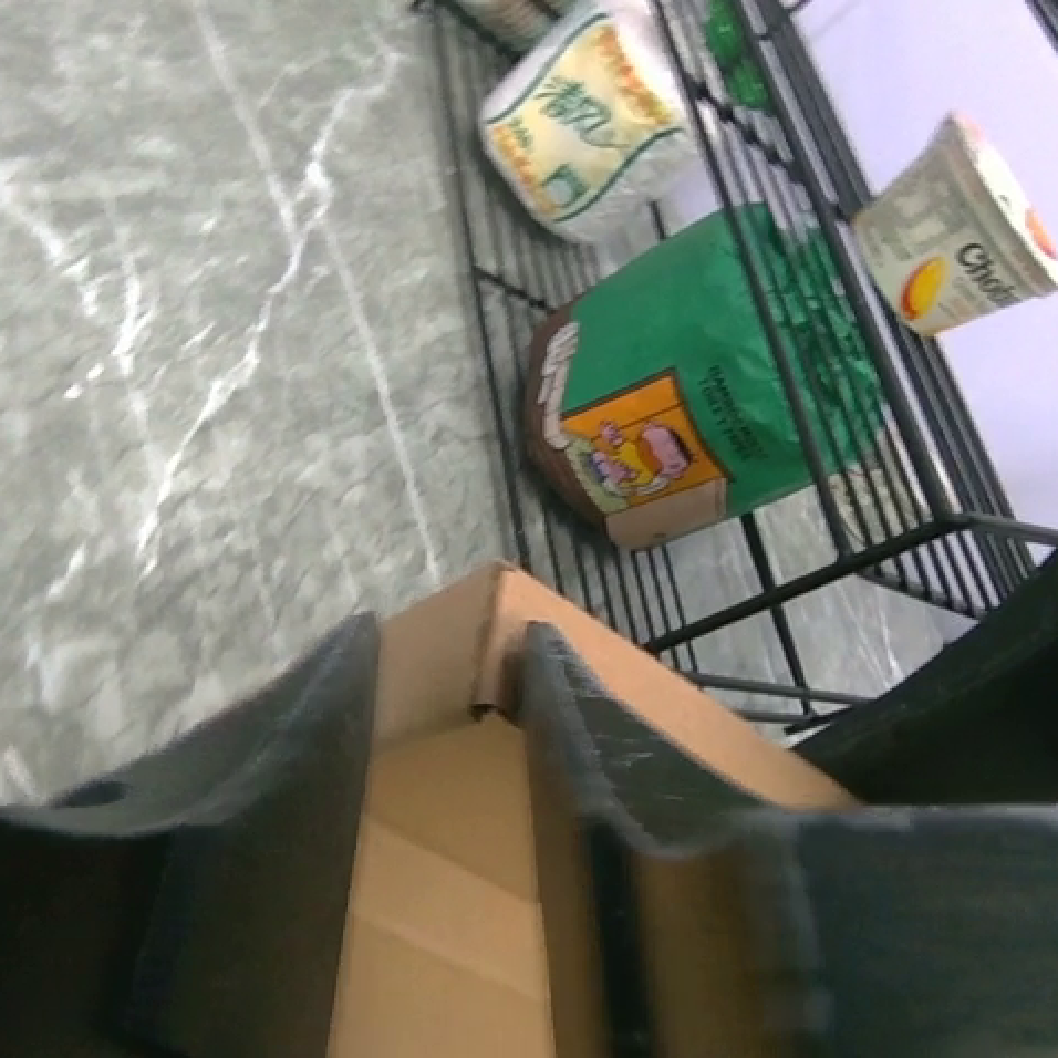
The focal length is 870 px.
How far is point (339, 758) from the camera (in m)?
0.104
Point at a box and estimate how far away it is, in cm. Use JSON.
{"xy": [443, 974], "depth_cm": 20.9}
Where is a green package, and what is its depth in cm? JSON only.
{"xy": [658, 421], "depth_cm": 33.2}
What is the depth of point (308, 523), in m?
0.301
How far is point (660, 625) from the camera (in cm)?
41.6
